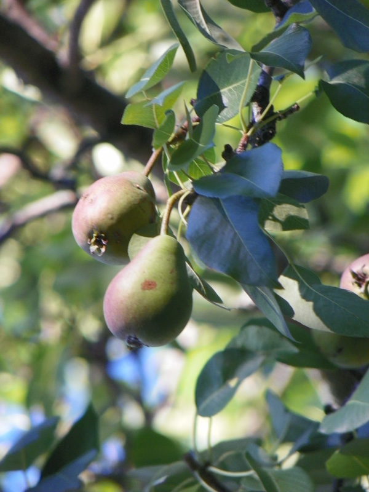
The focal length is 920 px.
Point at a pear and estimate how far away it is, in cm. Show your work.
Position in the image: (150, 295)
Edges: (130, 347), (173, 237)
Size in the image = √((173 - 130)² + (347 - 237)²) = 118 px
Physical size ≈ 7.4 cm
Distance = focal length × physical size / size in the image = 920 × 7.4 / 118 = 57.7 cm
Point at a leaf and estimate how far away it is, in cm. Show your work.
Position in the image: (231, 239)
Edges: (195, 200), (271, 283)
Size in the image = √((271 - 195)² + (283 - 200)²) = 113 px
Physical size ≈ 6.9 cm
Distance = focal length × physical size / size in the image = 920 × 6.9 / 113 = 56.2 cm
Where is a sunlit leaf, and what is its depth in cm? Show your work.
Position in the image: (226, 83)
Edges: (201, 115), (248, 53)
Size in the image = √((248 - 201)² + (115 - 53)²) = 78 px
Physical size ≈ 5.3 cm
Distance = focal length × physical size / size in the image = 920 × 5.3 / 78 = 62.5 cm
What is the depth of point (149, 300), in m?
0.567
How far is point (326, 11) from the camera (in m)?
0.605
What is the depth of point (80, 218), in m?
0.615
